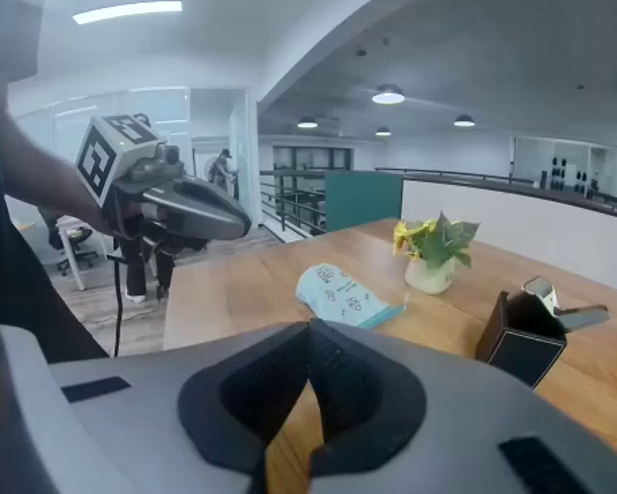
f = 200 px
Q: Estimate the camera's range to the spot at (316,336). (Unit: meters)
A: 0.103 m, roughly.
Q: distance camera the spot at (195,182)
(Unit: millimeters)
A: Roughly 214 mm.
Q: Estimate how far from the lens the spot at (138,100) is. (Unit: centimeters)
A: 201.8 cm or so.
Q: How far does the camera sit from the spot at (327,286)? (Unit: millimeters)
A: Maybe 412 mm.
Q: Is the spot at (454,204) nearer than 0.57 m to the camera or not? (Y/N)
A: N
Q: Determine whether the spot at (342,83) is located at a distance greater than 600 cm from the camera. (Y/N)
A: N
